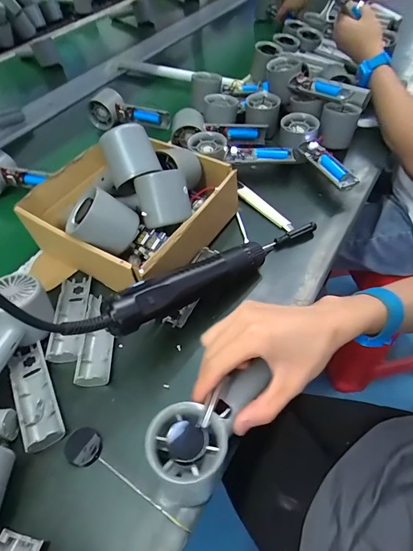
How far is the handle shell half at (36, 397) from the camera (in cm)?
32.1
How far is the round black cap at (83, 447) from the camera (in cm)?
29.5
